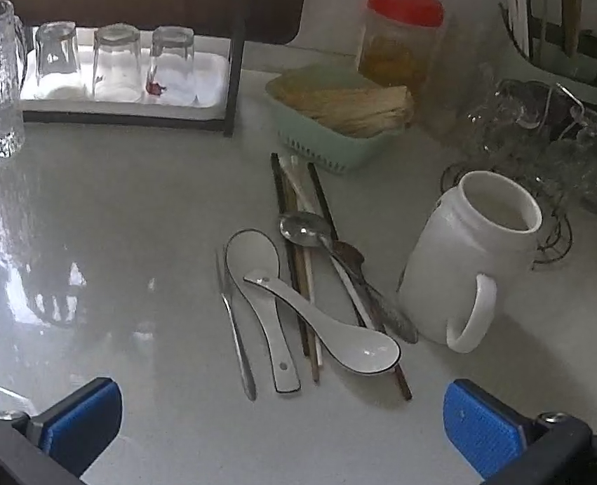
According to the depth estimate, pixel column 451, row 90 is 63.4 cm from the camera.
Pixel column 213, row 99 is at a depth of 59.2 cm.
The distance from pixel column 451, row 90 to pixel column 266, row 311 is 40.2 cm.
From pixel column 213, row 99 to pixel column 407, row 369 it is 37.6 cm.
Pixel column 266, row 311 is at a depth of 40.7 cm.
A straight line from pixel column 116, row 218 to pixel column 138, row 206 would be 2.6 cm long.
